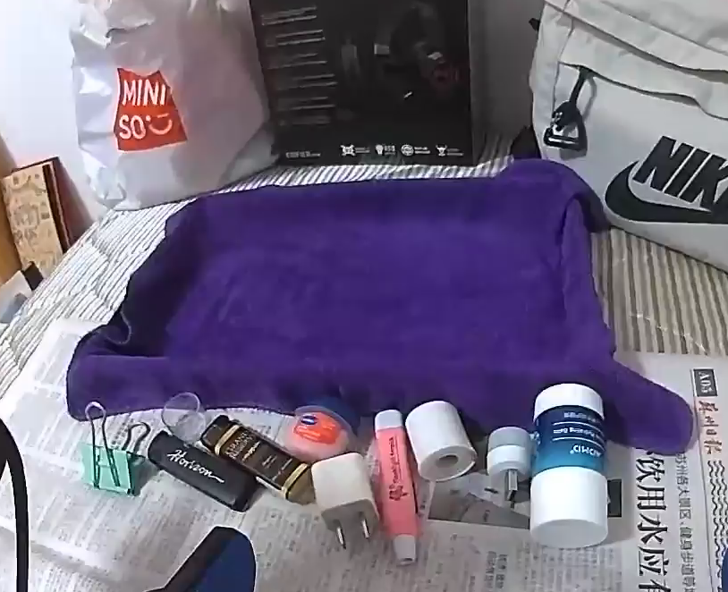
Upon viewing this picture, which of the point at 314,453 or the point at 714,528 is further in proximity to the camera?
the point at 314,453

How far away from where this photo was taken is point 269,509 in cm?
27.6

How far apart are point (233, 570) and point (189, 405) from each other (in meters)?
0.264

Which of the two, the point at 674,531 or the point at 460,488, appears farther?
the point at 460,488

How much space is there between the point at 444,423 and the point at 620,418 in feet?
0.301

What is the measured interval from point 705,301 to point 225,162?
0.474 metres

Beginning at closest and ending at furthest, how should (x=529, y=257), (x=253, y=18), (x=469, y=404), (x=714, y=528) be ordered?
(x=714, y=528) < (x=469, y=404) < (x=529, y=257) < (x=253, y=18)

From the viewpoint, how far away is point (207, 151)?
1.790 feet

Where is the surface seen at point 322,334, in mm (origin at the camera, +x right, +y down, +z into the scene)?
(-28, 25, 366)

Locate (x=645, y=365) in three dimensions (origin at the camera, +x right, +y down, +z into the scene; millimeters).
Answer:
(166, 39, 294)

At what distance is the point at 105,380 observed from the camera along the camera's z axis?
1.133ft

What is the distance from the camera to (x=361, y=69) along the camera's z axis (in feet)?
1.635

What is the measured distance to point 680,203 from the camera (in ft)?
1.130

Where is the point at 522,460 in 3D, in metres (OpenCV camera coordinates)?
(0.075, 0.079, 0.248)

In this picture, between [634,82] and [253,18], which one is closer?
[634,82]

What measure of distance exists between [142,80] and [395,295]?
0.338m

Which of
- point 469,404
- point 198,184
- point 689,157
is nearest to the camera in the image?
point 469,404

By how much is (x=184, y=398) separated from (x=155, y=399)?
0.027 meters

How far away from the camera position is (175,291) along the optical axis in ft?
1.422

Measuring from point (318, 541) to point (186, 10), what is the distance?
462mm

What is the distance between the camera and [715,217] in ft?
1.074

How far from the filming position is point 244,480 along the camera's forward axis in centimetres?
28.2

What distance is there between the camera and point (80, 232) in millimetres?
906
